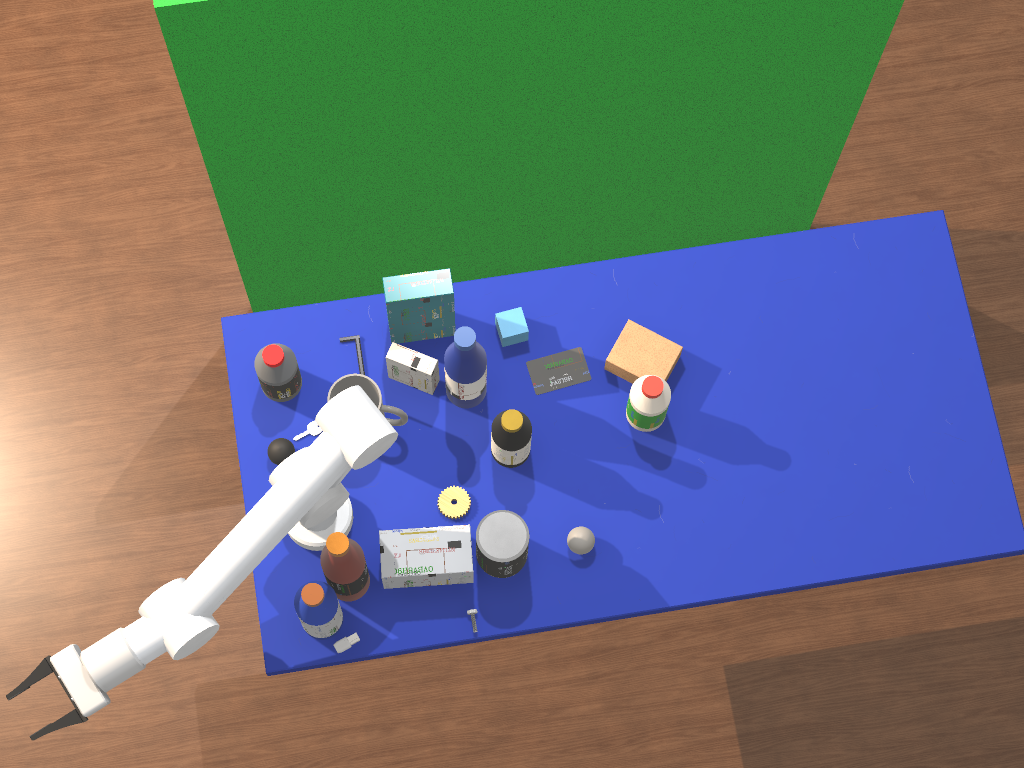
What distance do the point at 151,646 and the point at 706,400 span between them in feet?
2.870

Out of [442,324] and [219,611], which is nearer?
[442,324]

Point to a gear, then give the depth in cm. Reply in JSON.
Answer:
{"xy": [450, 497], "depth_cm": 280.4}

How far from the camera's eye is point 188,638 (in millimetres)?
2588

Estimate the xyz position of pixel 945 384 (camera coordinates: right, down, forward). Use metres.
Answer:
(0.641, 0.001, 2.879)

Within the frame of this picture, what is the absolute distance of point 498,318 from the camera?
2.858 metres

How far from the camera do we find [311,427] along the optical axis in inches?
111.83

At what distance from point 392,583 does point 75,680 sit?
45.2cm

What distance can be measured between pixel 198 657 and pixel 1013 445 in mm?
1621

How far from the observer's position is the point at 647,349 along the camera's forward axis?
2844 millimetres

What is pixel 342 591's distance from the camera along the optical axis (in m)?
2.701

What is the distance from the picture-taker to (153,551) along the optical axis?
12.171 feet

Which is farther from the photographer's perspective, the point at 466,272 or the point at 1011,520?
the point at 466,272

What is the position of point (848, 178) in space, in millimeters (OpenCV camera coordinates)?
(686, -419, 3971)

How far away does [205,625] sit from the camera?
2.601 m

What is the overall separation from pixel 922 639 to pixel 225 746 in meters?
1.320

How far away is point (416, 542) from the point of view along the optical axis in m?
2.718

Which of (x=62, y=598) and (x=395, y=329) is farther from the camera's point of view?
(x=62, y=598)
